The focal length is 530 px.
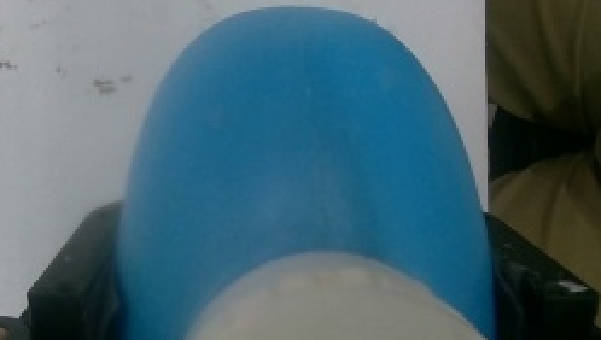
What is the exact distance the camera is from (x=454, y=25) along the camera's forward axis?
235mm

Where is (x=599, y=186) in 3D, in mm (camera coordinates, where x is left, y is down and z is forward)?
(-212, 13, 404)

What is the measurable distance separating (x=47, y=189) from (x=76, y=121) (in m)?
0.03

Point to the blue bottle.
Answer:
(302,174)

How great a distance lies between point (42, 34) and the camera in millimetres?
214

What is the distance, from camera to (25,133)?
0.21 metres

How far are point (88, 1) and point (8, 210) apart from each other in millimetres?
97

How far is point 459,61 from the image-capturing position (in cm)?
23.6

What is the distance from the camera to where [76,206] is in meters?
0.22

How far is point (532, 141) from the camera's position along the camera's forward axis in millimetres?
492

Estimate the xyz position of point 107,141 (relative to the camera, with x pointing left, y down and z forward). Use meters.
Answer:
(0.084, -0.013, 0.219)

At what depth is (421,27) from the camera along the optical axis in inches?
9.17

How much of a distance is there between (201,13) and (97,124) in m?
0.07

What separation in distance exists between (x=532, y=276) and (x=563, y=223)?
13.98 inches

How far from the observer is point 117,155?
220 millimetres
